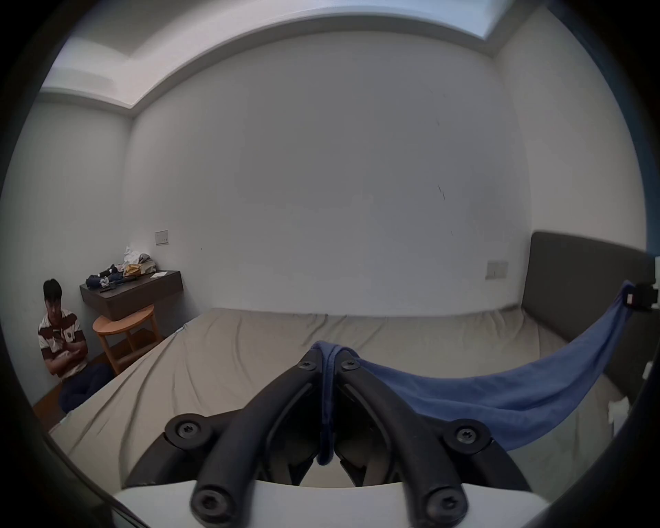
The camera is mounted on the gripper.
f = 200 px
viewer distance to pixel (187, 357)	61.5 cm
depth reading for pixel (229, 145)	89.7 cm
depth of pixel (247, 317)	100.0 cm
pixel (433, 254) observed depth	88.5 cm
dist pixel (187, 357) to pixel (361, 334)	76.7 cm
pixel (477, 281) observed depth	87.6 cm
